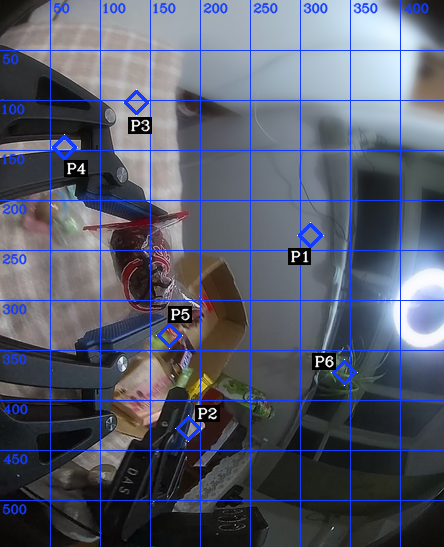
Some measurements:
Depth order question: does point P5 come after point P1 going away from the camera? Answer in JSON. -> {"answer": false}
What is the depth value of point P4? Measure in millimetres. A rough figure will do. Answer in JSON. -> {"answer_mm": 142}
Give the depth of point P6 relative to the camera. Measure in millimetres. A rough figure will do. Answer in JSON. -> {"answer_mm": 558}
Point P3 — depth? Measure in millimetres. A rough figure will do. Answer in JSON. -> {"answer_mm": 184}
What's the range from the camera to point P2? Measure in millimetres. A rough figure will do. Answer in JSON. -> {"answer_mm": 155}
